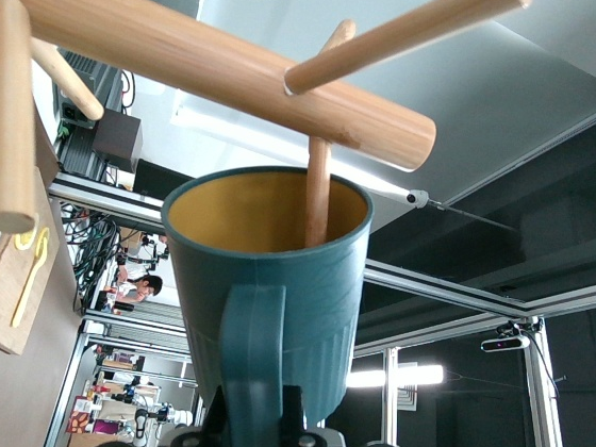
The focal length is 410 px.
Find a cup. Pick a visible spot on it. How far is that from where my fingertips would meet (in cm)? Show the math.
Where the fingertips would meet: pixel (258, 408), depth ≈ 16.4 cm
Cup: pixel (265, 301), depth ≈ 11.9 cm
Ahead = object depth - fingertip depth = 11.9 - 16.4 = -4.5 cm
Right of the fingertips ≈ 0.5 cm
Down from the fingertips ≈ -4.8 cm
Straight-line distance = √(ahead² + right² + down²) = √((-4.5)² + 0.5² + (-4.8)²) = 6.6 cm
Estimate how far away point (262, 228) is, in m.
0.191
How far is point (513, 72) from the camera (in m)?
2.674
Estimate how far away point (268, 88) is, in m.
0.148
